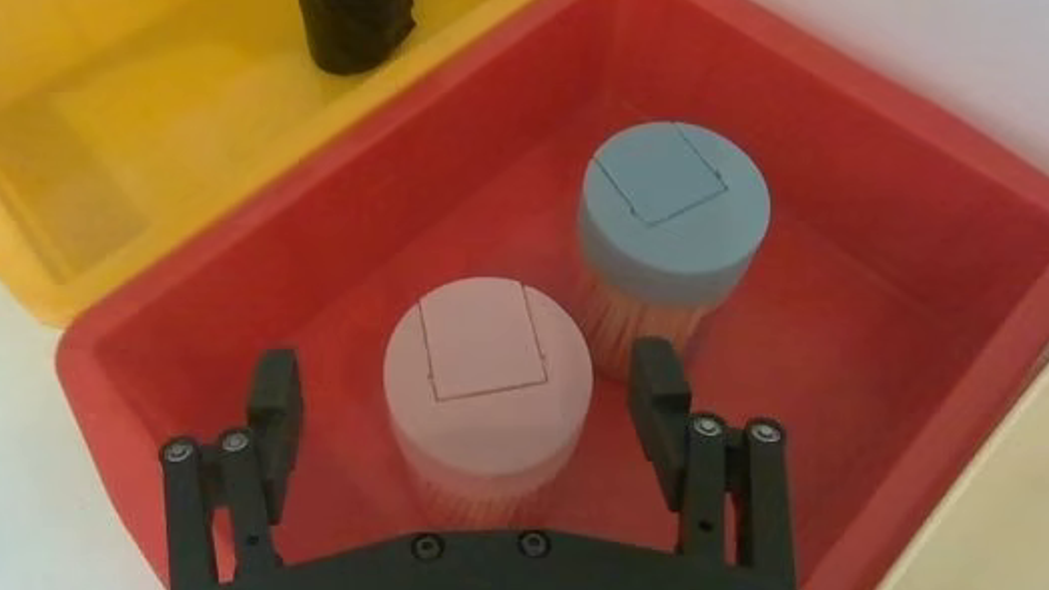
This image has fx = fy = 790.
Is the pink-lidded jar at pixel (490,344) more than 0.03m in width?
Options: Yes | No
Yes
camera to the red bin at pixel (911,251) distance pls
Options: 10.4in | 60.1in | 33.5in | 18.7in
10.4in
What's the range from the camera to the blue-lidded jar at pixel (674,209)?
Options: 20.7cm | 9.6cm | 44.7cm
20.7cm
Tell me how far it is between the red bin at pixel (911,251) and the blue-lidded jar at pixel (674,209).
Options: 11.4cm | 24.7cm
11.4cm
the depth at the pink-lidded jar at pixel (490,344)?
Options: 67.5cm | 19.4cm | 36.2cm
19.4cm
